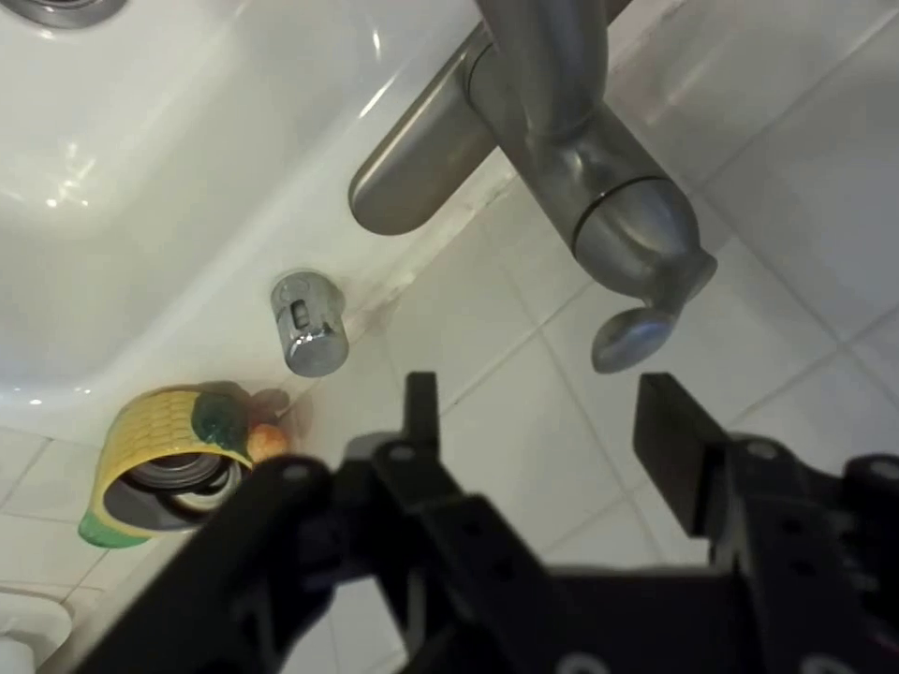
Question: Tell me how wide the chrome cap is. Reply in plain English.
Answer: 1.7 inches wide.

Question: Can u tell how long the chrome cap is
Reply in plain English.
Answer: Around 3.0 inches long.

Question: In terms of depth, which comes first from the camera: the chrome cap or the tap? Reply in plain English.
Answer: It looks like the tap is nearer.

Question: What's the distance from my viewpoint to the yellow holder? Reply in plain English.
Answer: 18.5 inches or so.

